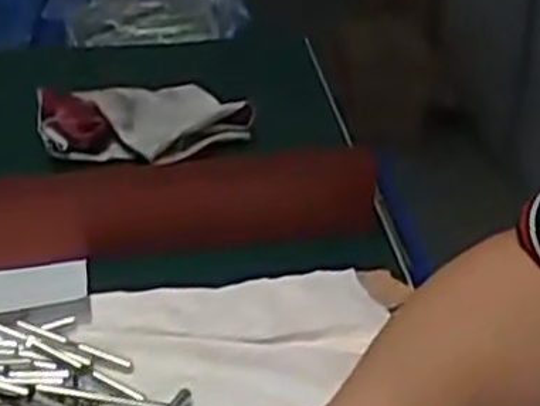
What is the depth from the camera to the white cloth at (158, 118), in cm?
57.9
